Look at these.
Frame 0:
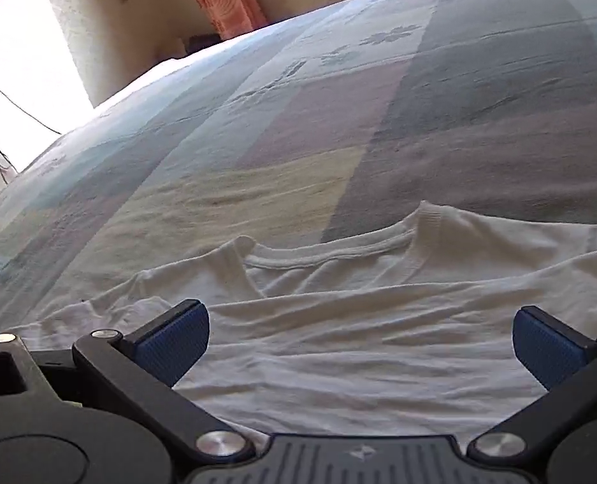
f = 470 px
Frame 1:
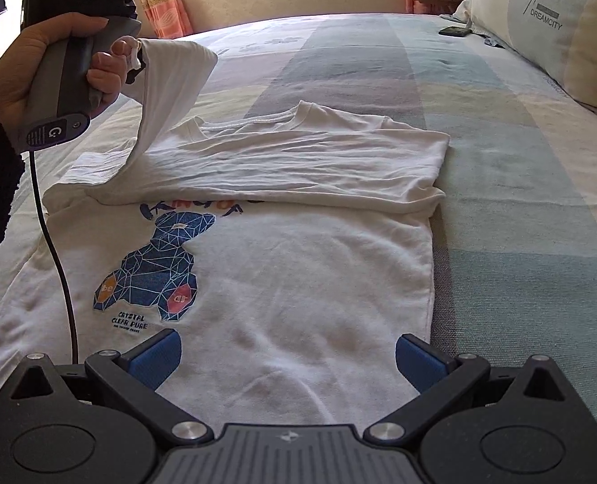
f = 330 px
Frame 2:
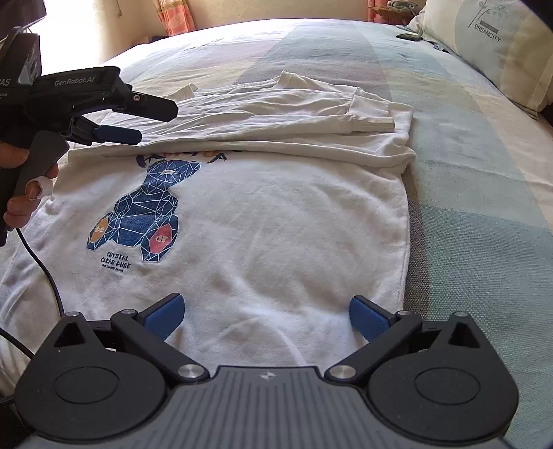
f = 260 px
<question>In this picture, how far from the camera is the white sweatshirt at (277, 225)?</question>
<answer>around 18.1 centimetres</answer>
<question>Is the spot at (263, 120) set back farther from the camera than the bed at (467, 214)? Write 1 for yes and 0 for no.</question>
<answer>1</answer>
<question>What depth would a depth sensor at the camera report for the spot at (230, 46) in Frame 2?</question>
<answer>around 56.5 centimetres</answer>
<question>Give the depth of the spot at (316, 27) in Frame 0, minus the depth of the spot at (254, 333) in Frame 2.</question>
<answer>92.5 centimetres</answer>
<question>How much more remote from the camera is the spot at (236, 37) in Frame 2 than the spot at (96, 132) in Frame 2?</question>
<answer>around 44.1 centimetres</answer>
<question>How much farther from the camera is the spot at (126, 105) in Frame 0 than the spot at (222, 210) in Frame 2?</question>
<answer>107.2 centimetres</answer>
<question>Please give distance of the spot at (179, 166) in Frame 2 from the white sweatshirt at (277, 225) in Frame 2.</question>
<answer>around 12.7 centimetres</answer>
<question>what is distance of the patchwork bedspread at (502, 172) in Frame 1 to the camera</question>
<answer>around 29.5 centimetres</answer>
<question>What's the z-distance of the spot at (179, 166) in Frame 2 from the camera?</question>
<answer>around 23.9 centimetres</answer>
